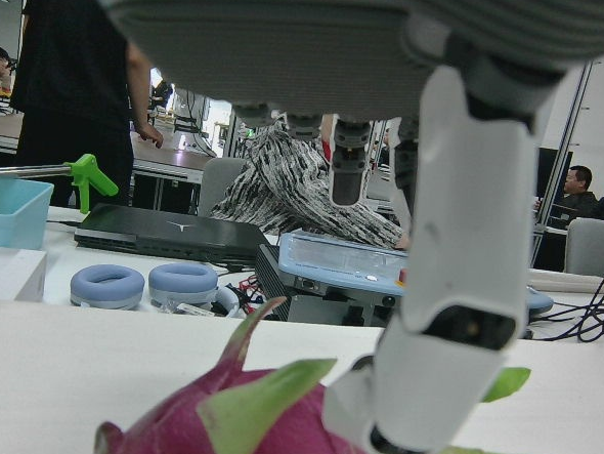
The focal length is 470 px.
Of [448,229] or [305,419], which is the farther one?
[305,419]

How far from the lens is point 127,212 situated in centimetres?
101.0

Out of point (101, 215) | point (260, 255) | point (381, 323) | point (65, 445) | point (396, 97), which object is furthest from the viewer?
point (101, 215)

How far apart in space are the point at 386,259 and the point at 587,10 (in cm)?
72.4

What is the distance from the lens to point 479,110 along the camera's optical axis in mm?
70

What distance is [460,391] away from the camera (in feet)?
0.25

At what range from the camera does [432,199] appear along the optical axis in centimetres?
7.5

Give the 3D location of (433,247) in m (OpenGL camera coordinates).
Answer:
(0.021, -0.003, -0.075)

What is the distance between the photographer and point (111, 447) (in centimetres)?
15.9

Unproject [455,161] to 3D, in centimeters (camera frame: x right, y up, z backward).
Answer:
(2.3, 1.0, -7.2)

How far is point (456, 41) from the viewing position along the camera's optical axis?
2.76 inches

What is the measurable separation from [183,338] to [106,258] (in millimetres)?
456

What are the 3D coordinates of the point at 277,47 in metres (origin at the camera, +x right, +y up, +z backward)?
(-0.004, 0.031, -0.082)

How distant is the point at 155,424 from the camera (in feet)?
0.52

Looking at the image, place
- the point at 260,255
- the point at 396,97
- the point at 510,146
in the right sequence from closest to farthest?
the point at 510,146 < the point at 396,97 < the point at 260,255

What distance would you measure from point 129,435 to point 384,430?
4.60 inches

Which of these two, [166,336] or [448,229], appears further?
[166,336]

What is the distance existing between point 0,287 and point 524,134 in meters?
0.53

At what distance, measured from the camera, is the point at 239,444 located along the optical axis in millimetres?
140

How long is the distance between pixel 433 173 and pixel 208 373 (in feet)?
0.47

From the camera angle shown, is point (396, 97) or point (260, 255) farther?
point (260, 255)

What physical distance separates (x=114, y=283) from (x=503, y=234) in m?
0.58

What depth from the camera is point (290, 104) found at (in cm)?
9.9
